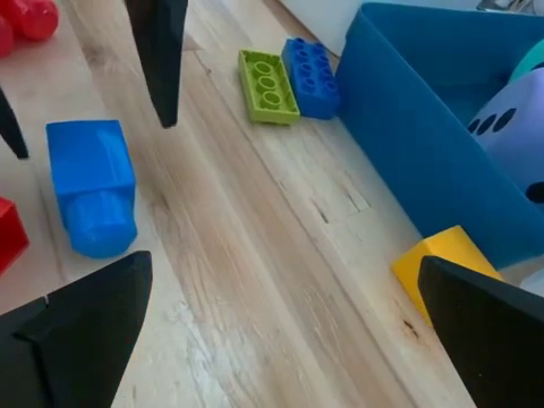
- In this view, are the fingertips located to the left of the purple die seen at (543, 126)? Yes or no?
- Yes.
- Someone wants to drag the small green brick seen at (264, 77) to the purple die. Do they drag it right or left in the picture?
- Right.
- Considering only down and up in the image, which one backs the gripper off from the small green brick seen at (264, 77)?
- Down.
